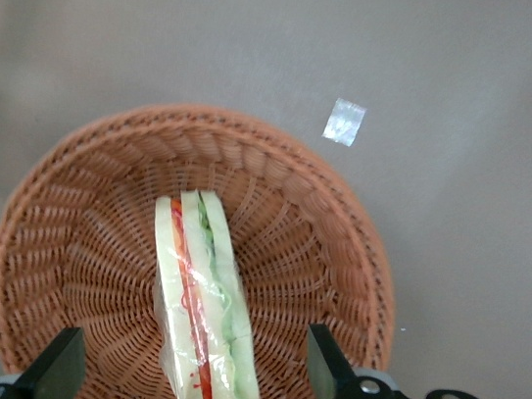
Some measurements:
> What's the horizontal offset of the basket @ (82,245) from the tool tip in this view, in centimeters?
10.3 cm to the left.
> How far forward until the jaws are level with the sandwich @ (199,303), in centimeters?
Around 6.7 cm.
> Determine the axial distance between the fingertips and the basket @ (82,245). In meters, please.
Around 0.154 m.
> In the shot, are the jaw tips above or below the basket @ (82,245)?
Below.
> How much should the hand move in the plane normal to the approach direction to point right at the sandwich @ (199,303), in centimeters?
0.1 cm to the left, 2.8 cm down.
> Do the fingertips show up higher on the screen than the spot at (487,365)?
Yes.
